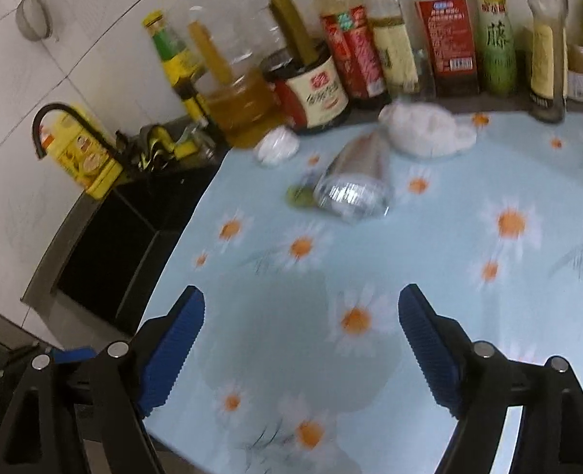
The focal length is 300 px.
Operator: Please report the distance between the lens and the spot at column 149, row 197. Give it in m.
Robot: About 0.629 m.
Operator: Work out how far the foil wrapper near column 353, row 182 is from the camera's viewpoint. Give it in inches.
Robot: About 9.1 in.
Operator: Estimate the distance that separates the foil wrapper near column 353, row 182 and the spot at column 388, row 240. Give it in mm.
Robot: About 63 mm.
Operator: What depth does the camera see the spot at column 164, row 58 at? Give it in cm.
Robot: About 38.7 cm.
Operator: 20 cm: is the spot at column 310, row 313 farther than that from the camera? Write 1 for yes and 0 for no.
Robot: 1
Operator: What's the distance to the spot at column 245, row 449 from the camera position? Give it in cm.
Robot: About 19.3 cm.
